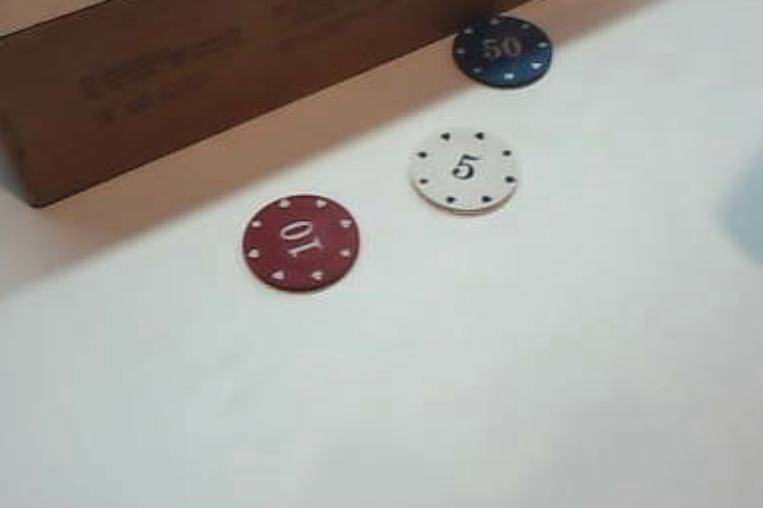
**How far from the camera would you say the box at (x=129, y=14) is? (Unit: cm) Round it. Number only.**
27

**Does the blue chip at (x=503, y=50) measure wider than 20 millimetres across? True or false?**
True.

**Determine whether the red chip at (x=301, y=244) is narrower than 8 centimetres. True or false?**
True.

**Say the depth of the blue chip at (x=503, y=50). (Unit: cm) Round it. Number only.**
35

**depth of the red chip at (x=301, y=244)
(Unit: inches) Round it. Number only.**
11

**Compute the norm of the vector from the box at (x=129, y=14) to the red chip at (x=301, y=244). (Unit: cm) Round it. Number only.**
9

